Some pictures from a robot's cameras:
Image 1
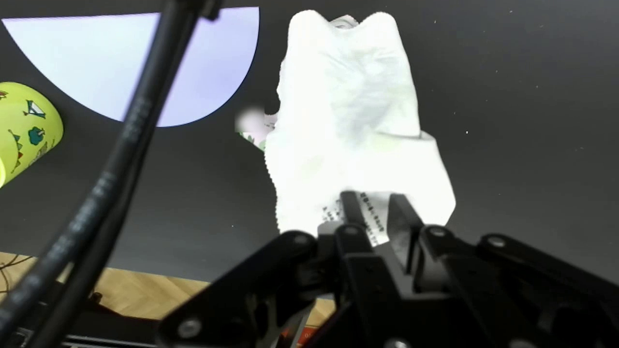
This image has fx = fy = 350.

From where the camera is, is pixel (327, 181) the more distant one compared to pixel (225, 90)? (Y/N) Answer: N
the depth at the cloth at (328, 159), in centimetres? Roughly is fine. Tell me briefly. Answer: I'd say 18cm.
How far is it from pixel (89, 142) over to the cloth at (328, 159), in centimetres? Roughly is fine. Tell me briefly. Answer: Somewhere around 38cm.
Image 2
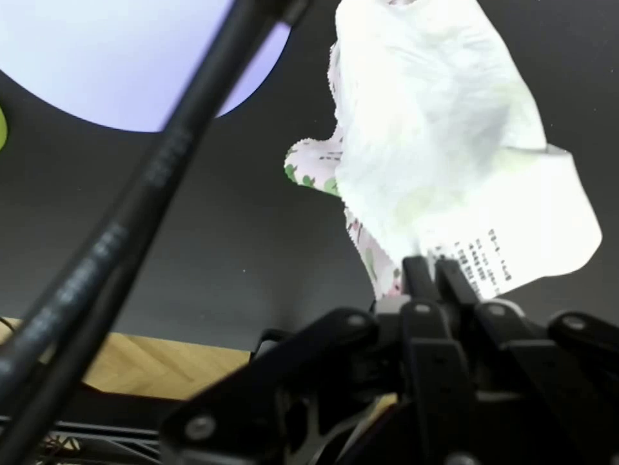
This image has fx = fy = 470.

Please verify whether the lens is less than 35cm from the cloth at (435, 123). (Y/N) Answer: Y
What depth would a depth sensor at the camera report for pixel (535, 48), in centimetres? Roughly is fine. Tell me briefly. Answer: Looks like 35cm.
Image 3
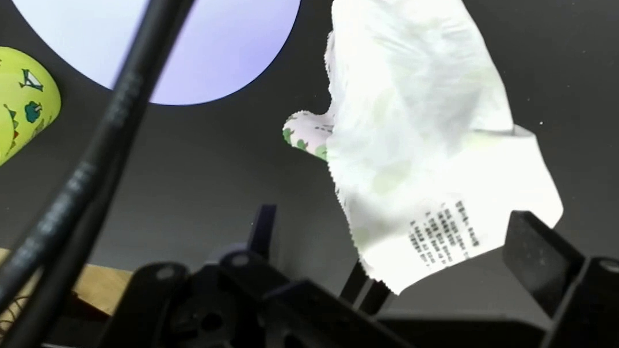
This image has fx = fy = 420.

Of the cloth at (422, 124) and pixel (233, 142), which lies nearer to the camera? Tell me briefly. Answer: I'd say the cloth at (422, 124).
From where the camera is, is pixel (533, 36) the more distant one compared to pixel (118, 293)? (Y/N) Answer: N
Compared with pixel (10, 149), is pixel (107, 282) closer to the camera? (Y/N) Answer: N
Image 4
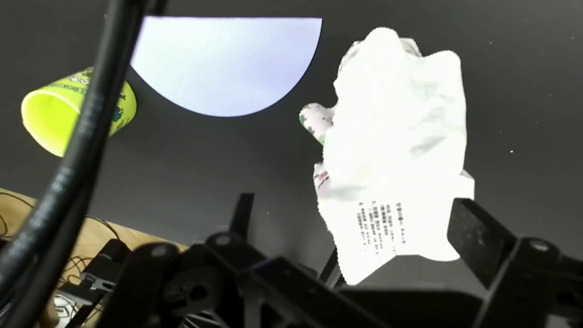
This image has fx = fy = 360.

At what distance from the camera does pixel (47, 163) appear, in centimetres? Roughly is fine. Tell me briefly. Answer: 57cm.
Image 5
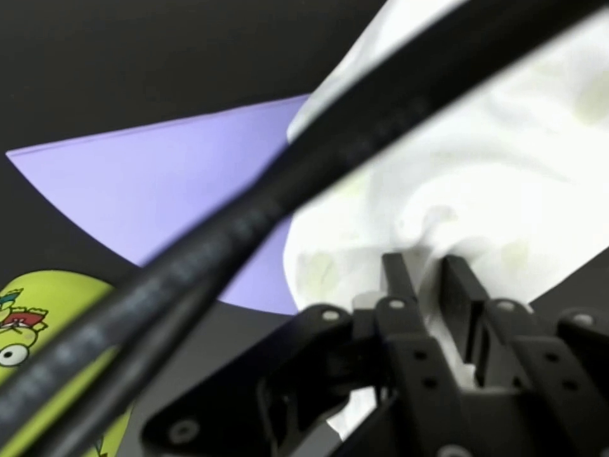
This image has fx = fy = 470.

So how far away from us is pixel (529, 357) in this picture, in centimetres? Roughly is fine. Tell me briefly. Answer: It's about 9cm away.
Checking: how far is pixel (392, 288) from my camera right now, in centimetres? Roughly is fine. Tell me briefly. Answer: Looks like 14cm.
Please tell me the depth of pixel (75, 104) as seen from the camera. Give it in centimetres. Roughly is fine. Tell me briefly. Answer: That's 19cm.
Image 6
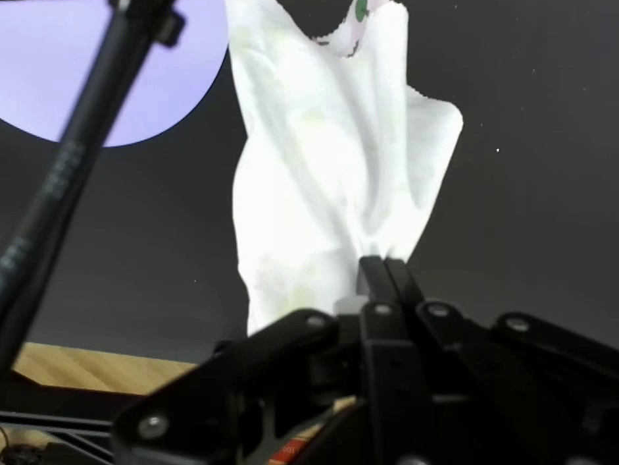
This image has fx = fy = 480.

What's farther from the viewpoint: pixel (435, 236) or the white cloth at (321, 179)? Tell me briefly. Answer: Farther: pixel (435, 236)
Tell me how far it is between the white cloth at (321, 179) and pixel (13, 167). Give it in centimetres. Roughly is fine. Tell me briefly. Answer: Roughly 38cm in a straight line.
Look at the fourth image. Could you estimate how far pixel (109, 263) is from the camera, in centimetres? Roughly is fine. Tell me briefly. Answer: Pixel (109, 263) sits about 39cm away.
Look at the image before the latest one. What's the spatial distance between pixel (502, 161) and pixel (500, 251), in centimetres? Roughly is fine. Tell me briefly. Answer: I'd say 4cm.
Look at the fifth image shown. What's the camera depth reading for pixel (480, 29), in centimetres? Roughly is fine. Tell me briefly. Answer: It's 14cm away.
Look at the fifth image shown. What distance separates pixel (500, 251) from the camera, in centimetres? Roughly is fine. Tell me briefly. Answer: 17cm.
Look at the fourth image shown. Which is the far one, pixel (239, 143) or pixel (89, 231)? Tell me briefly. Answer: Pixel (89, 231) is the more distant one.
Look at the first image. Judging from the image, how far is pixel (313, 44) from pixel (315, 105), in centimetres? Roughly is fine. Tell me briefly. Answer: approx 4cm
